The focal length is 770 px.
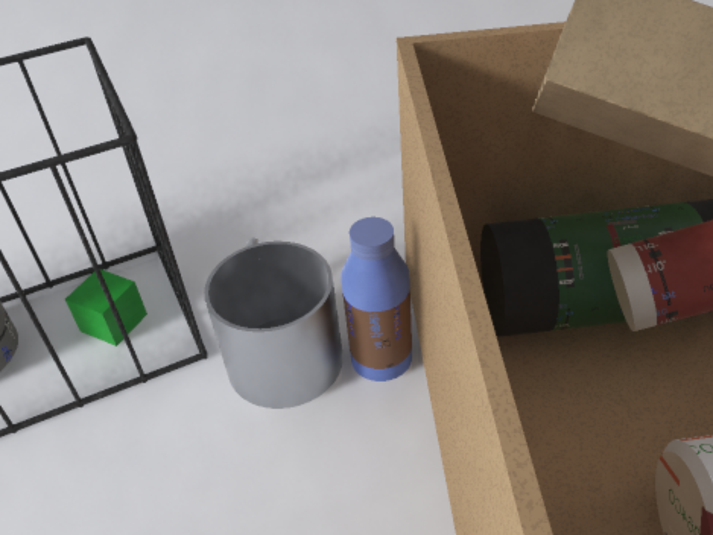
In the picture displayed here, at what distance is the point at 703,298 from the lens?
1.607 ft

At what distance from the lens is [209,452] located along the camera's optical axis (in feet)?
1.825

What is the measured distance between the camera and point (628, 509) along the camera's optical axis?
1.621 feet

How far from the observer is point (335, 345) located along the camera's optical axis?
57.5 cm

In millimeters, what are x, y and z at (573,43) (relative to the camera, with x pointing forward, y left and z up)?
(417, -119, 123)

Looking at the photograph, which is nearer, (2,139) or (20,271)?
(20,271)

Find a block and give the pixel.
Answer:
[98, 310]

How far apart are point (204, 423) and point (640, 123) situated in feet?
1.200

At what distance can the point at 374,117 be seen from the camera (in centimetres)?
85.5

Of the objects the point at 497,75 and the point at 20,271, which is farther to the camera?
the point at 20,271

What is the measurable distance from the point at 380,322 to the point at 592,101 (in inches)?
8.28

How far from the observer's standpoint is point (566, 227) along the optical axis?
566mm

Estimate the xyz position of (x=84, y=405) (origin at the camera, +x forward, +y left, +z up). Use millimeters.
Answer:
(596, 206, -104)

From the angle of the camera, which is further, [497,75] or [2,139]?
[2,139]

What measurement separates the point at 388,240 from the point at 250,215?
0.270 metres

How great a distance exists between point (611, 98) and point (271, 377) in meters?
0.297

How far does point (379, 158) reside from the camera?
79.9 centimetres

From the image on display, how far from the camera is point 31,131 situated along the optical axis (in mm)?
882
